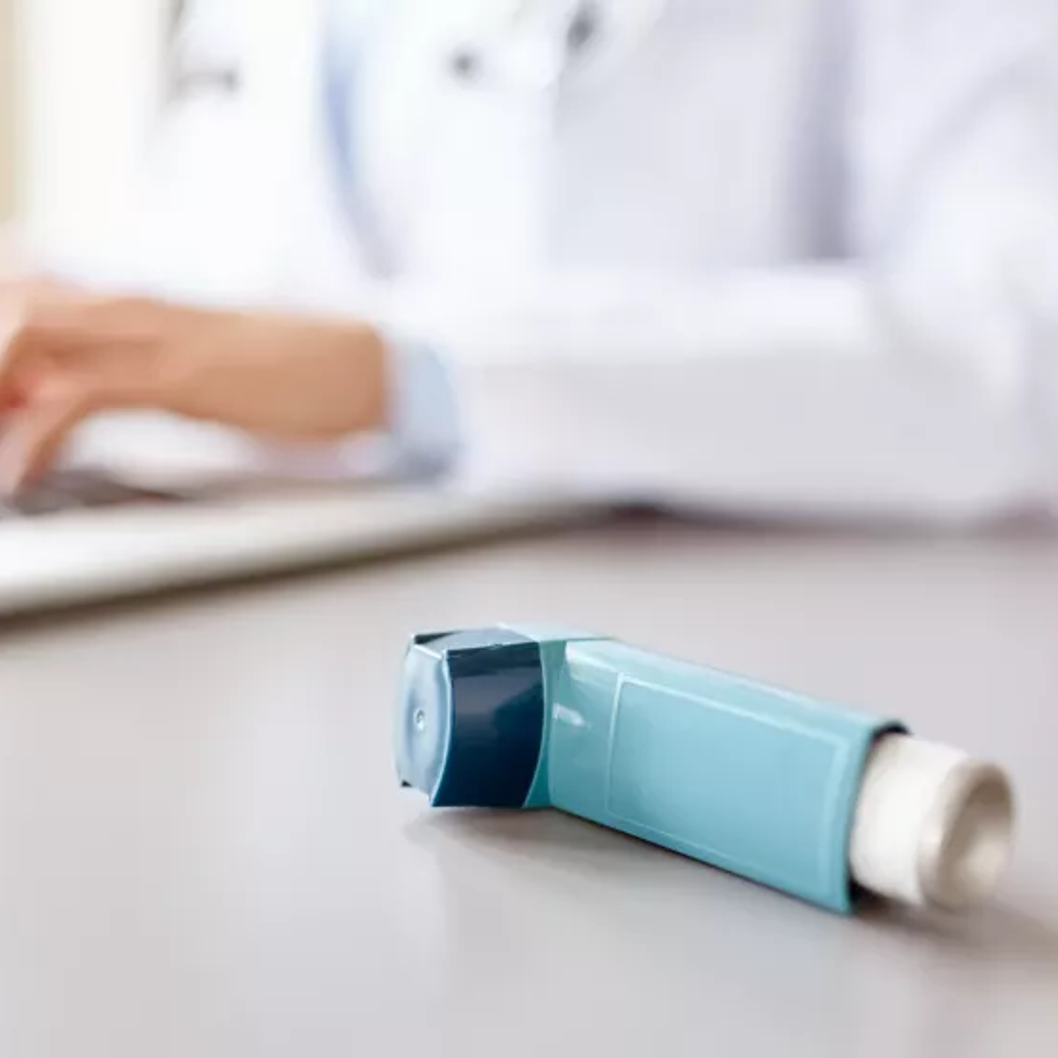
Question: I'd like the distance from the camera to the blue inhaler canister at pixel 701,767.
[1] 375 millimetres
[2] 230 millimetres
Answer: [1]

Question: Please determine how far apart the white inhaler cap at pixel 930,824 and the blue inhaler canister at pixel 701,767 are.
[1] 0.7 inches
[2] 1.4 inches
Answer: [2]

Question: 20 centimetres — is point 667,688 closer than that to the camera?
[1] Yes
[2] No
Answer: [2]

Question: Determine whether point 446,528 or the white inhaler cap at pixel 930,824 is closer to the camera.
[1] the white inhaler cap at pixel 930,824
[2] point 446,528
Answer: [1]

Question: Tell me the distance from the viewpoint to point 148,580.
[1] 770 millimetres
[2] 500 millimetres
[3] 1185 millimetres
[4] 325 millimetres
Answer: [2]

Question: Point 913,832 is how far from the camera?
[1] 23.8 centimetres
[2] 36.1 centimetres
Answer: [2]

